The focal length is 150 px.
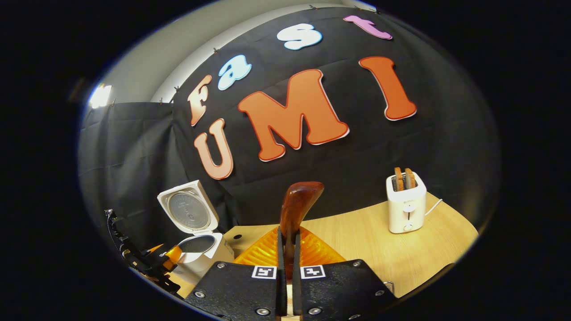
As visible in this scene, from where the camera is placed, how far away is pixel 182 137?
72.1 centimetres

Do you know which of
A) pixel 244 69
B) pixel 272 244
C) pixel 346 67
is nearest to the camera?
pixel 272 244

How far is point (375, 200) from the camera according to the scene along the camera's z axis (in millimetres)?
457

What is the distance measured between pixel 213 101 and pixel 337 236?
2.835ft

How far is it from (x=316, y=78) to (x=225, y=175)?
0.613 metres

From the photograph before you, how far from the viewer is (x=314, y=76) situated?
38.9 cm

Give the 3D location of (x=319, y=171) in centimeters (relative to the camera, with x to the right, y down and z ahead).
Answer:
(11.2, 2.9, 48.8)

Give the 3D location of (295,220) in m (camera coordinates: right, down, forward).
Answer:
(0.007, 0.054, 0.110)

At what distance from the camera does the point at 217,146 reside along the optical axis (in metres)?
0.625

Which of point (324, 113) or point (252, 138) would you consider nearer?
point (324, 113)

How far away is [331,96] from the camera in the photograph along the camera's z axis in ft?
1.295

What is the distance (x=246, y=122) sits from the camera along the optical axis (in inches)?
20.79

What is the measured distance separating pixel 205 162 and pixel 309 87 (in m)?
0.637

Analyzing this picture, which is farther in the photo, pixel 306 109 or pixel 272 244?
pixel 306 109

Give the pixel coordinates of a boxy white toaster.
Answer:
(406, 205)

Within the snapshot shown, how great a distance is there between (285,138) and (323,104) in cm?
18.4

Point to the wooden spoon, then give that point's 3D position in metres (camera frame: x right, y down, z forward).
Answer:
(296, 209), at (0.008, 0.040, 0.106)

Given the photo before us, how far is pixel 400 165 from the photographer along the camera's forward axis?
38.1 centimetres

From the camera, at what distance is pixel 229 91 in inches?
20.61
